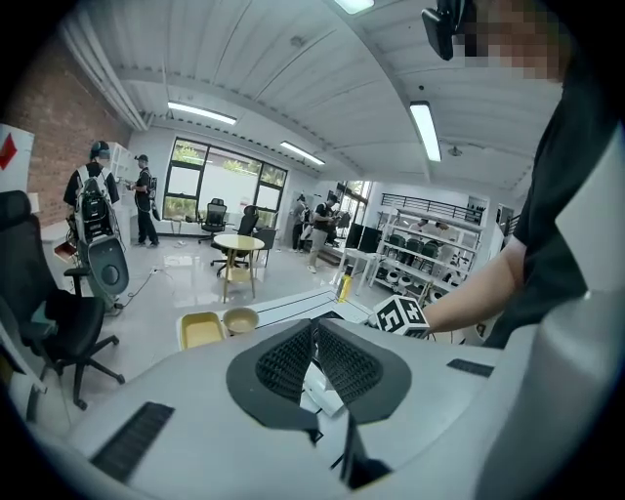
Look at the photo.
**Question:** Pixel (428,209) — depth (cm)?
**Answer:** 625.0 cm

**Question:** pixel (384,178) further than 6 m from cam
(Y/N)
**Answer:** N

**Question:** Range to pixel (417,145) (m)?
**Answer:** 1.883 m

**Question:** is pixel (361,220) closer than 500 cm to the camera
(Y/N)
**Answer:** N

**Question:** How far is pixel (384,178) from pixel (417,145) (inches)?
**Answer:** 79.4 in

